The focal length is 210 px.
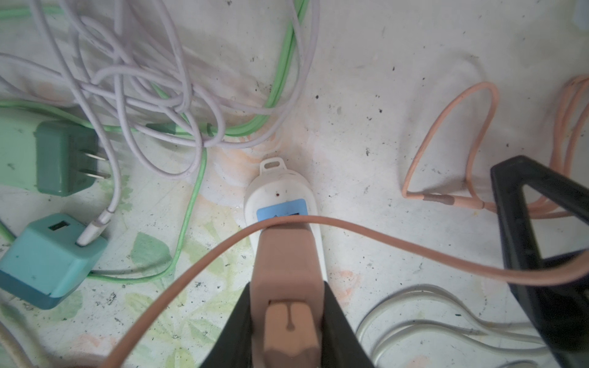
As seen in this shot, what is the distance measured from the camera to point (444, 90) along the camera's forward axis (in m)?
0.16

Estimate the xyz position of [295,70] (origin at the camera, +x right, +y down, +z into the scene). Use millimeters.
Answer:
(6, -70, 146)

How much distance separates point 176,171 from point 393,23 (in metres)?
0.19

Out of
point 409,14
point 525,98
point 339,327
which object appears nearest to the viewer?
point 339,327

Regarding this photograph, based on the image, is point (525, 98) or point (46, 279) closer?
point (46, 279)

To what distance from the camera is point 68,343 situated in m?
0.18

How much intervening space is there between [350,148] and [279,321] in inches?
5.17

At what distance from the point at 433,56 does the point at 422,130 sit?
0.05 metres

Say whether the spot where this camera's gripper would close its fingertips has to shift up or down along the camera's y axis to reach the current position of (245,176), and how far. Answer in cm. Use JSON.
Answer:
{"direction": "up", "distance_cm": 5.2}

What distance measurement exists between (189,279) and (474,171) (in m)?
0.23

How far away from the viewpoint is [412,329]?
219 millimetres

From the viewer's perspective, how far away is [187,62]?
0.452 ft

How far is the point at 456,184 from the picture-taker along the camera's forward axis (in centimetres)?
18.4

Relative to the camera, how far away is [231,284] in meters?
0.18

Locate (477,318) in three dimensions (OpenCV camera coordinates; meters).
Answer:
(0.215, 0.149, 0.233)

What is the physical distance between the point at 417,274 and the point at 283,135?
18.5cm

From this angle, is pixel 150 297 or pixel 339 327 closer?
pixel 339 327

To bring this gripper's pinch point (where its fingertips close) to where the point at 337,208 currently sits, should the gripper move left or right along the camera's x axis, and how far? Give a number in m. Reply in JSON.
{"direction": "right", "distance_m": 0.044}

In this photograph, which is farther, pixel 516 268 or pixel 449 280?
pixel 449 280

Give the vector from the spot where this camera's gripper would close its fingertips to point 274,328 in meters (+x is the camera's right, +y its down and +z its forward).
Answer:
(-0.003, -0.010, -0.034)

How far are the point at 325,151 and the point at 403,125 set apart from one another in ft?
0.22

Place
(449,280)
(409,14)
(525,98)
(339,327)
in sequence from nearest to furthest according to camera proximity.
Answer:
(339,327), (409,14), (525,98), (449,280)

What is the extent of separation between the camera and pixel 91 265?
152 millimetres

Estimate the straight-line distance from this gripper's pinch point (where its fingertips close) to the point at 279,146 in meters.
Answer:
0.10

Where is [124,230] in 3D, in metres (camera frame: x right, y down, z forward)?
(-0.126, 0.039, 0.161)

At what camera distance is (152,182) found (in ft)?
0.51

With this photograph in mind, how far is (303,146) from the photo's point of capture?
160mm
